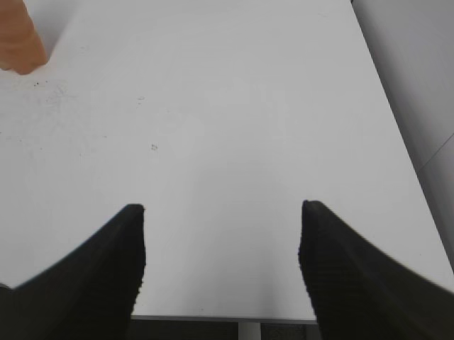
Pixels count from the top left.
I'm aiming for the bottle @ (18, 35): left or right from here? That's left.
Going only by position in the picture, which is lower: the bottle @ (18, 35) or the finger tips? The finger tips are lower in the picture.
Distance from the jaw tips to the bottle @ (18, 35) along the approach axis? Estimated 36.1 centimeters.
